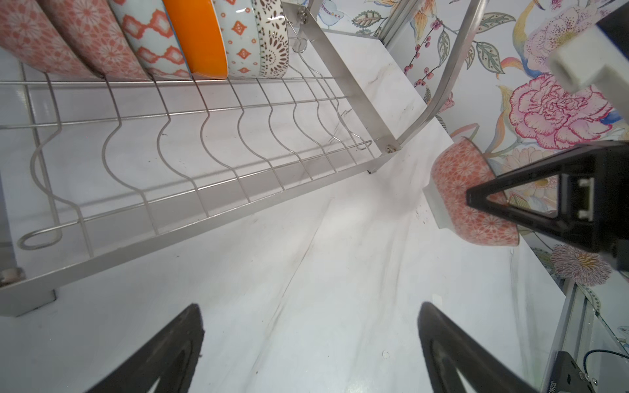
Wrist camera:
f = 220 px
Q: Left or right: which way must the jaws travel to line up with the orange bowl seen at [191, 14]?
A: Left.
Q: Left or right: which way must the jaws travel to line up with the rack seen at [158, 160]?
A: Left.
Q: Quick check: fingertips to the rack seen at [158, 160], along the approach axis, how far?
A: Approx. 15.6 centimeters.
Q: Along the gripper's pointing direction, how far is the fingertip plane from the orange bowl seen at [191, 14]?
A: Approx. 16.4 centimeters.
